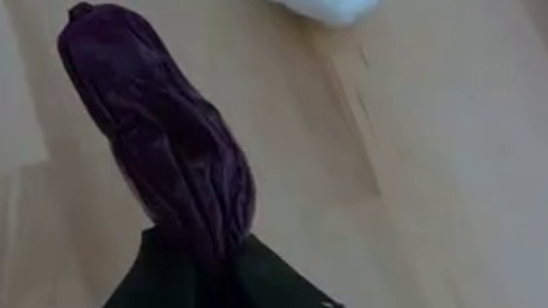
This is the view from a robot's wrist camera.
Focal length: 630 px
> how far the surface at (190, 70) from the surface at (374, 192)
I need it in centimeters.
10.1 centimeters.
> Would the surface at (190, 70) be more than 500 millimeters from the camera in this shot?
No.
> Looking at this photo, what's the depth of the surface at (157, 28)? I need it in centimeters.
30.3 centimeters.
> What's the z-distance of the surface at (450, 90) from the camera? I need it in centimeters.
32.6 centimeters.
